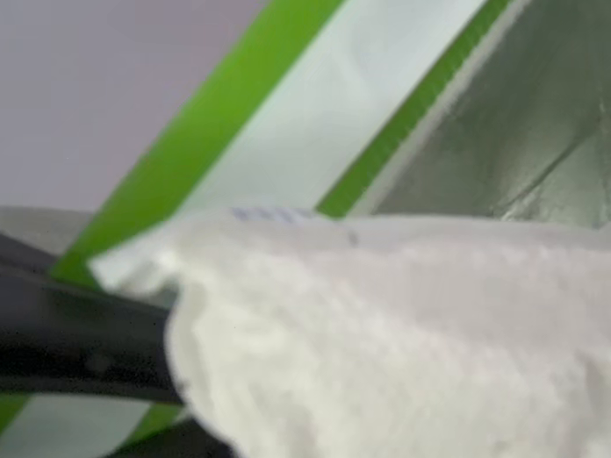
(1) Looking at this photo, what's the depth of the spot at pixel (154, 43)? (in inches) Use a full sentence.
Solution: In this image, the depth of the spot at pixel (154, 43) is roughly 19.2 in.
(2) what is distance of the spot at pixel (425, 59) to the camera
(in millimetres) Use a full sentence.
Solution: The estimated depth of the spot at pixel (425, 59) from the camera is 100 mm.
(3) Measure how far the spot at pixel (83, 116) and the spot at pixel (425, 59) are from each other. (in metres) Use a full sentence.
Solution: The spot at pixel (425, 59) lies at a distance from the spot at pixel (83, 116) of about 0.427 m.
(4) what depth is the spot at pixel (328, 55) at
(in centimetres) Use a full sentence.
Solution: The camera sees the spot at pixel (328, 55) at a depth of 9.6 cm.
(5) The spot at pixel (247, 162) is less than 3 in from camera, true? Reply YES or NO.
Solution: NO
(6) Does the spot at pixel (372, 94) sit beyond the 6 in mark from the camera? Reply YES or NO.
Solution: NO
